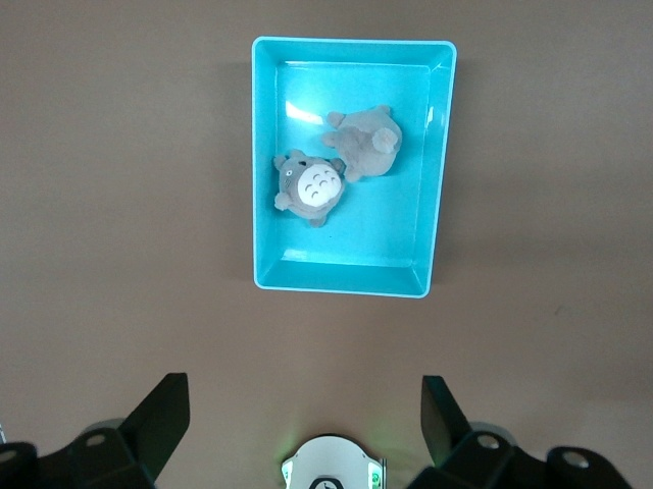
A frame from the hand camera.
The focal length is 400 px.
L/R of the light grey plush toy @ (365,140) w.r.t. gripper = right
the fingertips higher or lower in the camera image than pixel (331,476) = higher
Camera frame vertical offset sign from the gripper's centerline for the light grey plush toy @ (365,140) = up
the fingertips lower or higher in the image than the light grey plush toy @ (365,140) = lower
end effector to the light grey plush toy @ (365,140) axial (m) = 0.37
